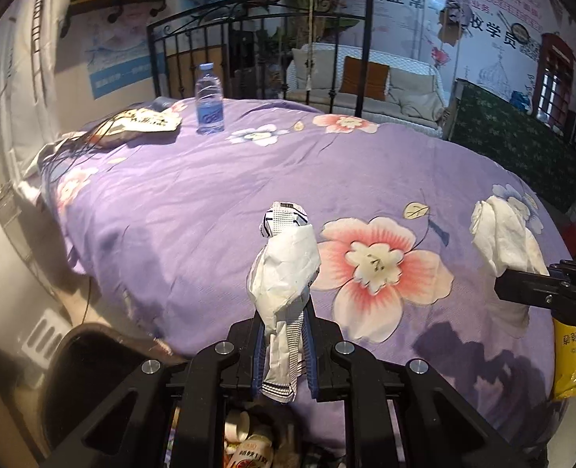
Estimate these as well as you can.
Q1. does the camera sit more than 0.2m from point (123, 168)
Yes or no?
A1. Yes

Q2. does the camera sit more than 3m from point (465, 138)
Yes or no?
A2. No

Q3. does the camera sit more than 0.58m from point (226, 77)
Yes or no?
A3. Yes

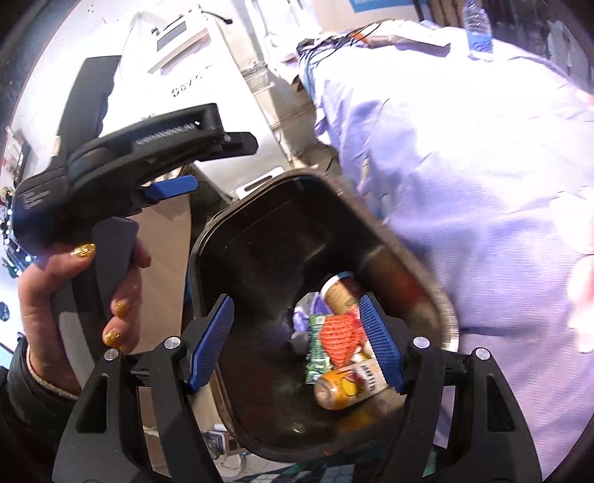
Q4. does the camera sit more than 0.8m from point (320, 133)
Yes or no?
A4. No

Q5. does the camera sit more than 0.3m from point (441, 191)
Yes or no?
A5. No

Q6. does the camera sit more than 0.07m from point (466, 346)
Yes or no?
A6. Yes

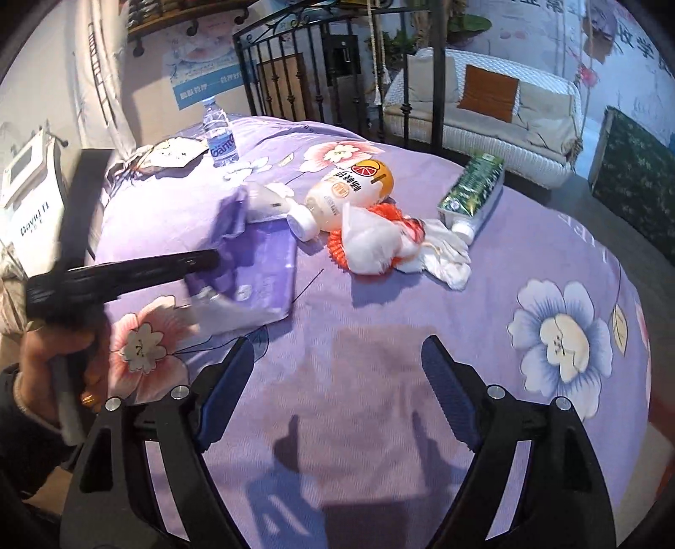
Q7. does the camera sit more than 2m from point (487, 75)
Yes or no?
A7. No

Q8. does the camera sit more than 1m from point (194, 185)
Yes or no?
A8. No

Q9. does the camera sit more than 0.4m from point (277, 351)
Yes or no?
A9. No

